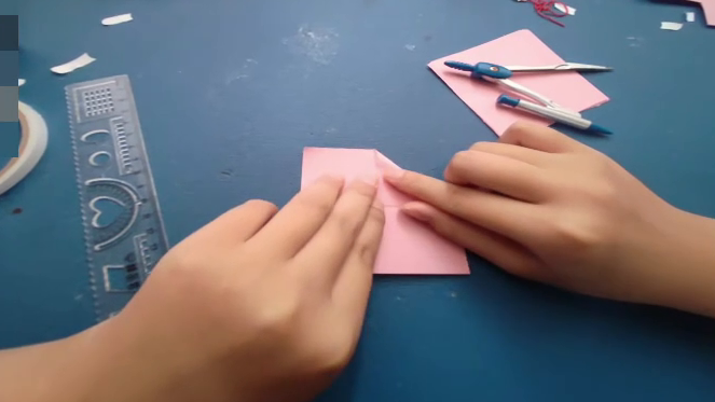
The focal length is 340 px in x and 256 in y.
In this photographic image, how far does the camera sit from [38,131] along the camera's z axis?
16.2 cm

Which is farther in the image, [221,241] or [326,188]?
[326,188]

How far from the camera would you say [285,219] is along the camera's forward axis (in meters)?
0.129

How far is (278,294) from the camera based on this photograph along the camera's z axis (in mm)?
110

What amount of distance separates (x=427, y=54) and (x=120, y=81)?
0.190m

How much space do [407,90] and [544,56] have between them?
0.322 ft

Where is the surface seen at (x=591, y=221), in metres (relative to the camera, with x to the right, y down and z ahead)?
(0.081, 0.008, 0.130)

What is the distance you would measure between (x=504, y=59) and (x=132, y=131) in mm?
228

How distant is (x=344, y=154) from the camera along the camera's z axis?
0.181 m

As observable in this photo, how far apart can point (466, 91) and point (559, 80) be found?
0.062m

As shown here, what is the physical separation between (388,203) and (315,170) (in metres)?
0.044

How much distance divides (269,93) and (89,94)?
0.104m

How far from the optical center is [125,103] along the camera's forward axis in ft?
0.571

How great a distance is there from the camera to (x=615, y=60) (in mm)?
209

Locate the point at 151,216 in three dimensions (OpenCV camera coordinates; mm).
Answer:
(-102, 10, 171)

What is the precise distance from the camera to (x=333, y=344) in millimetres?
112

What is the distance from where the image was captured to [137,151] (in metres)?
0.173

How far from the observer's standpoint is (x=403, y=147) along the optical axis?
0.617 ft

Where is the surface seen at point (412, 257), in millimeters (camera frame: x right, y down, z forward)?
(26, 33, 182)
